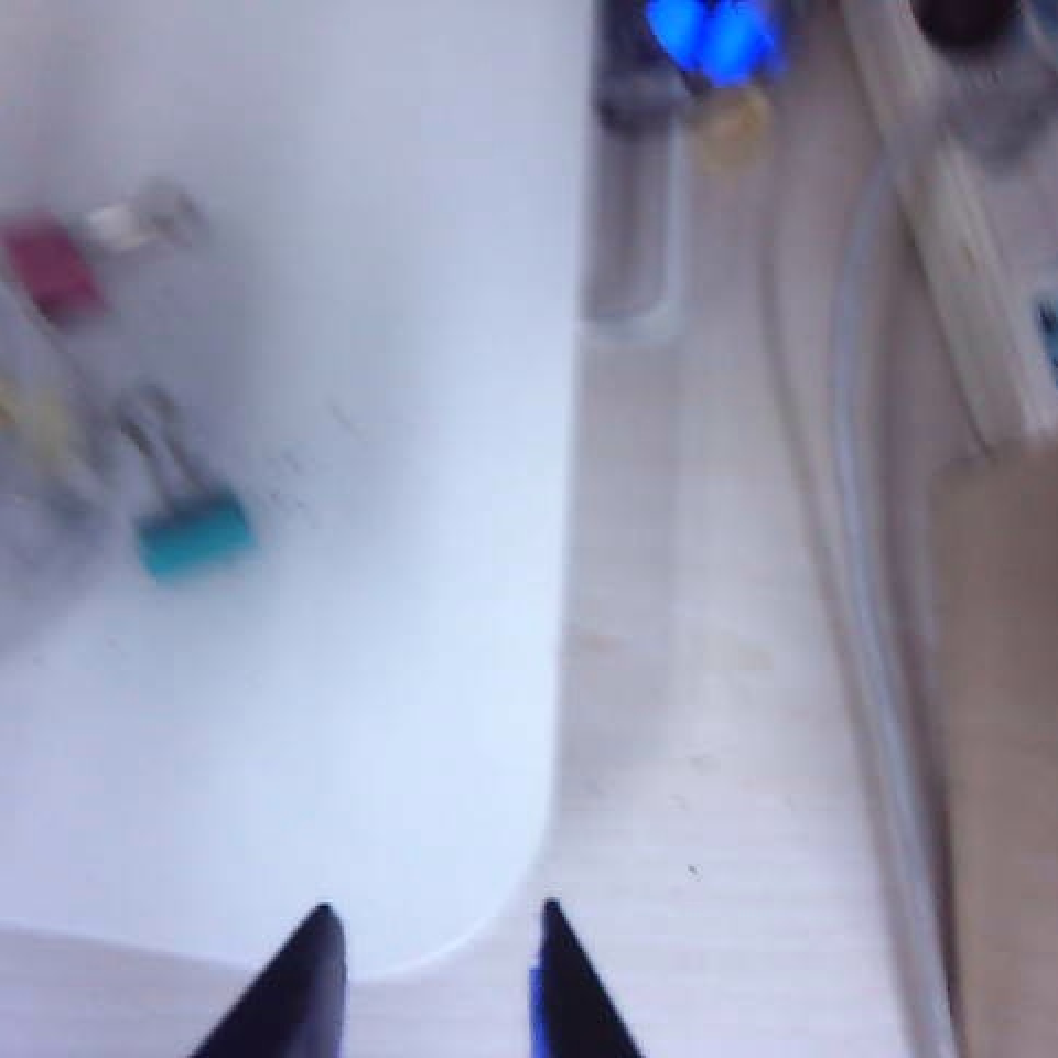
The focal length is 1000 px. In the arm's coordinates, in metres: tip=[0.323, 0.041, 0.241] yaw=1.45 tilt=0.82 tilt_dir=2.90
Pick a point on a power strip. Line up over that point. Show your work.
Power strip: pixel (1034, 287)
Spot straight below the gripper: (427, 842)
Offset right in the image ≈ 0.194 m
Offset up in the image ≈ 0.182 m
Image right, in the arm's axes = (cos(yaw), sin(yaw)) = (cos(1.45), sin(1.45)) = (0.121, 0.993)
Image up, in the arm's axes = (-sin(yaw), cos(yaw)) = (-0.993, 0.121)
Move = offset right × image right + offset up × image up = 0.194 × (0.121, 0.993) + 0.182 × (-0.993, 0.121) = (-0.157, 0.215) m
Goal = tip + move = (0.323, 0.041) + (-0.157, 0.215) = (0.166, 0.256) m
Distance to move = √((-0.157)² + 0.215²) = 0.266 m
Lined up to begin with (within 0.02 m)? 0.266 ≥ 0.02, so no
